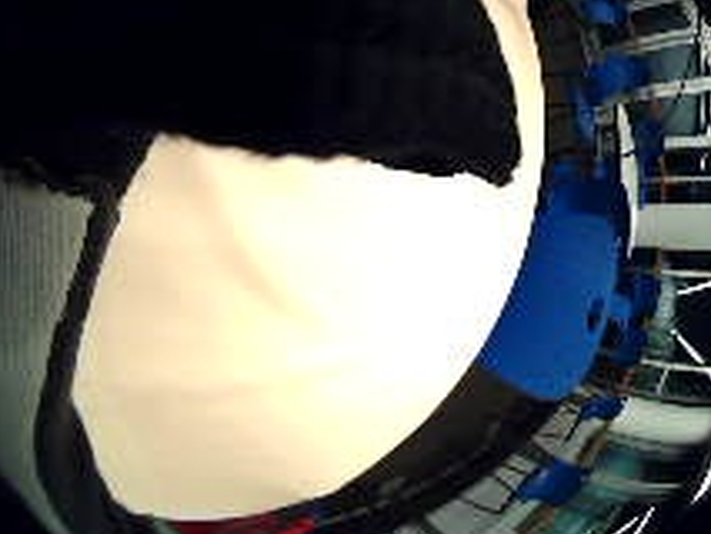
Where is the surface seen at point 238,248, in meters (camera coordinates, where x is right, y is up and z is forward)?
(-0.069, 0.009, 0.141)

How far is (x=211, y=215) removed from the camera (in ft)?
0.421

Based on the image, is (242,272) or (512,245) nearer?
(242,272)

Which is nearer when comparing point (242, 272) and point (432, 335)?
point (242, 272)

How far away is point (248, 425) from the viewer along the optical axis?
0.569 ft

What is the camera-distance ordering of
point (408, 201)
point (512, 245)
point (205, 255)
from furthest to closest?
1. point (512, 245)
2. point (408, 201)
3. point (205, 255)

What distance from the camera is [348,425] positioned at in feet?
0.729

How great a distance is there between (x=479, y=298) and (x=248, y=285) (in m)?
0.240

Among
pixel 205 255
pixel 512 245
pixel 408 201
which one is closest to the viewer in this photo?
pixel 205 255

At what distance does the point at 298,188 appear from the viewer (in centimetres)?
14.9

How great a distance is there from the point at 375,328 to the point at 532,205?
28.2 centimetres

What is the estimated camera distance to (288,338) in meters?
0.171

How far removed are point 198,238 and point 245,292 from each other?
43 millimetres

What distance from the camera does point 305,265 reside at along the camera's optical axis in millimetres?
164

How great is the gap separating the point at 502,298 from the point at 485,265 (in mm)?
74

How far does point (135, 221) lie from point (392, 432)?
0.986 ft

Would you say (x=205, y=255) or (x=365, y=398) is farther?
(x=365, y=398)

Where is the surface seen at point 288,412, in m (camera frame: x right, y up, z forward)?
(-0.052, -0.118, 0.187)

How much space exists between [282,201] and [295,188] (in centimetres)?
1.2

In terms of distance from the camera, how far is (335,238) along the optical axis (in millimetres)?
170

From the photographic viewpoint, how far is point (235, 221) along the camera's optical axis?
0.445 feet

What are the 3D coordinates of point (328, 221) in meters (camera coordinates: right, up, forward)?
(-0.018, 0.030, 0.165)

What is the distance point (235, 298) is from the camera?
147 mm
